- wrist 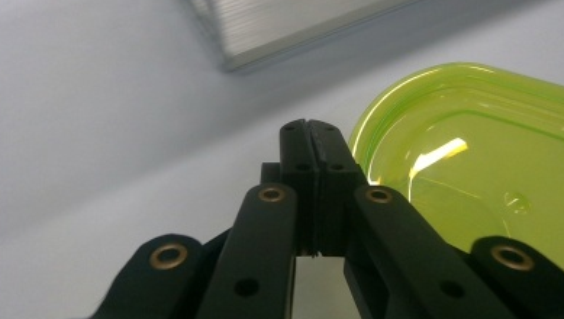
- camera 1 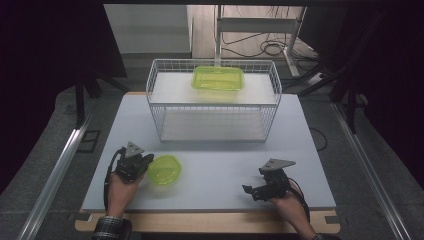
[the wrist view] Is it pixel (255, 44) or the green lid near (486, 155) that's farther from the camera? pixel (255, 44)
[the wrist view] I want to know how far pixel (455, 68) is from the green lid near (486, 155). about 4.7 cm
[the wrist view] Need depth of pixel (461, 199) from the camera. about 15.0 cm
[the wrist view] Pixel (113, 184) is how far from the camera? about 16.1 cm
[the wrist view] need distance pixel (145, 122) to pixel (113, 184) about 3.9 cm
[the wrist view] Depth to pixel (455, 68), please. about 15.5 cm
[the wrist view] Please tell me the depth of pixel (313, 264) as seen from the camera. about 14.2 cm
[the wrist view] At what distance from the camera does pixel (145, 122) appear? about 17.9 cm
